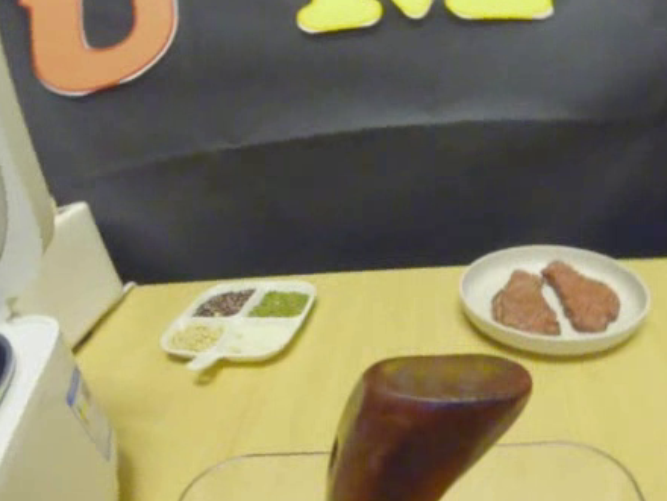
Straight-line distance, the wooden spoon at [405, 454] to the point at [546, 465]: 27.7 centimeters.
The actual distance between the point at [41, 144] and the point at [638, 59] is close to 95.4 centimeters.
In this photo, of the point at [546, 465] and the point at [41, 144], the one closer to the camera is the point at [546, 465].
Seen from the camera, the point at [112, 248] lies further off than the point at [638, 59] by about 20.6 centimeters.
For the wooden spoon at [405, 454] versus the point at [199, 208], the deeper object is the point at [199, 208].
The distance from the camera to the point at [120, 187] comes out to 72.8 centimeters.
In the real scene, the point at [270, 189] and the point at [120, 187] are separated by 25.1 centimeters, point to point.
